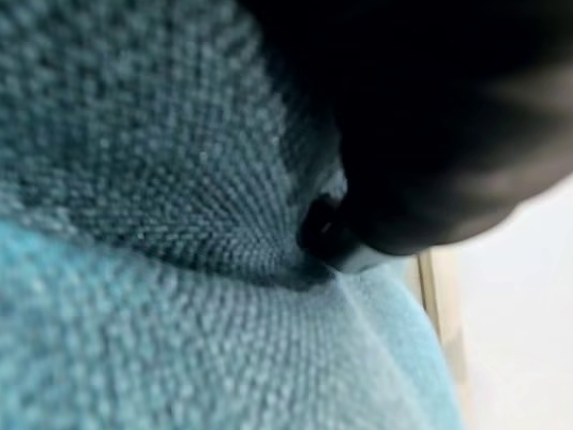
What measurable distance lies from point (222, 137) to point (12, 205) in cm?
3.5

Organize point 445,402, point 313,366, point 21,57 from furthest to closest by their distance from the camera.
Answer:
point 445,402
point 313,366
point 21,57

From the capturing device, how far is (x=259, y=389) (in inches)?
2.47

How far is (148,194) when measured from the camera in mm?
66

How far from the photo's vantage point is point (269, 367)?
67mm

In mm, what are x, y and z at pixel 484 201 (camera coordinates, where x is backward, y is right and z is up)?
(-59, 36, 3)

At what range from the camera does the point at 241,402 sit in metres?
0.059

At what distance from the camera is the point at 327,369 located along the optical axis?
2.95 inches

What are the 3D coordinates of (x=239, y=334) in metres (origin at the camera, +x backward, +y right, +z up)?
(-0.067, -0.010, -0.024)

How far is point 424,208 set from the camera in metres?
0.064

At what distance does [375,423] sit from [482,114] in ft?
0.232

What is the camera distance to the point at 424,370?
11.8 centimetres

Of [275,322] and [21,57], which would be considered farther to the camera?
[275,322]

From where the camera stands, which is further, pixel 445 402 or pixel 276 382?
pixel 445 402

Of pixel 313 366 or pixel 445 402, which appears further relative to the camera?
pixel 445 402

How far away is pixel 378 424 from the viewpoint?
7.6cm

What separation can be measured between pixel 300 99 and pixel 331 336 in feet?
0.183

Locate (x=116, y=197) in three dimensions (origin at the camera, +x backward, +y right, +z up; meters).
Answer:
(-0.064, -0.030, 0.003)

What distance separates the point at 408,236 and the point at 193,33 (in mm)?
55

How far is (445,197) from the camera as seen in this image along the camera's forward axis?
60 mm

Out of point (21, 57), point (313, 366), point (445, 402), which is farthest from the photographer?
point (445, 402)

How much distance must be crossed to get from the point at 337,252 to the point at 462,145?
47 millimetres
